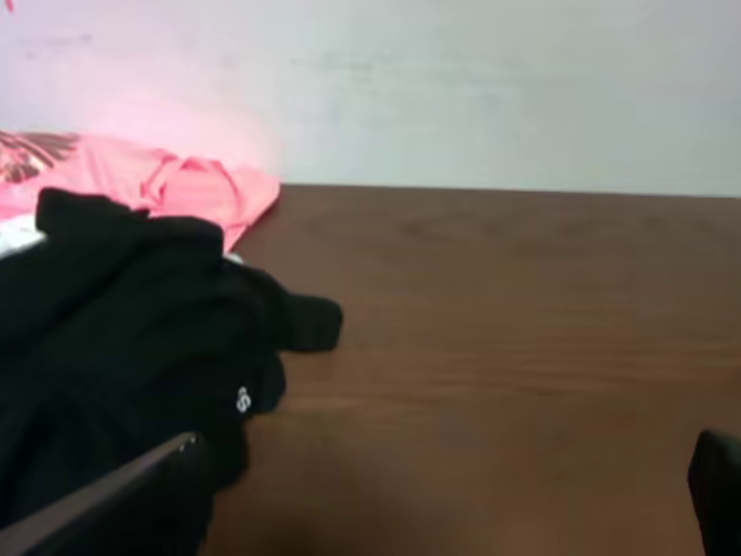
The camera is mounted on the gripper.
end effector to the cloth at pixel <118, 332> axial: 0.157 meters
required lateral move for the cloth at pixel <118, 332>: Left
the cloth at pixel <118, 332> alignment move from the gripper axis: 0.175 meters to the left, 0.072 meters down
